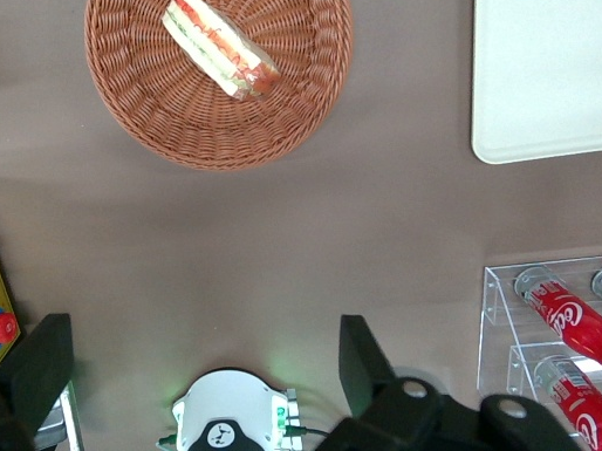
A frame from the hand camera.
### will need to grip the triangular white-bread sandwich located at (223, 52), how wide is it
5.3 cm

